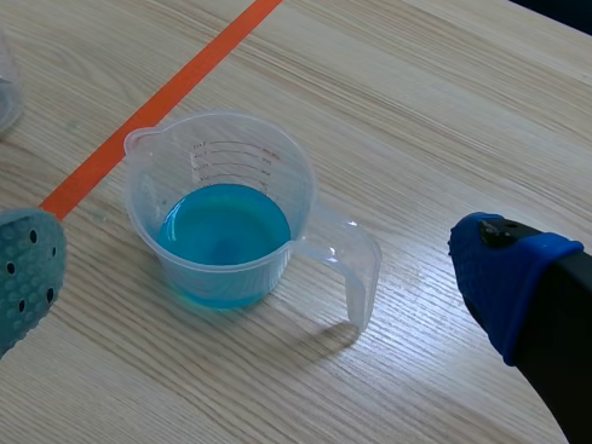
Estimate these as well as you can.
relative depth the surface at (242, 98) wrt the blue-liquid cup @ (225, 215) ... 0.09m
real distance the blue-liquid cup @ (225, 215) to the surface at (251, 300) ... 0.05m
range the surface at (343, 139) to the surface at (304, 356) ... 0.17m
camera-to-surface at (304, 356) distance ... 0.29m
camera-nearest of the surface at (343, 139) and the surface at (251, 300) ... the surface at (251, 300)
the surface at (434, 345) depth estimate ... 0.30m
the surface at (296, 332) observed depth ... 0.29m
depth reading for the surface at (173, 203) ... 0.29m
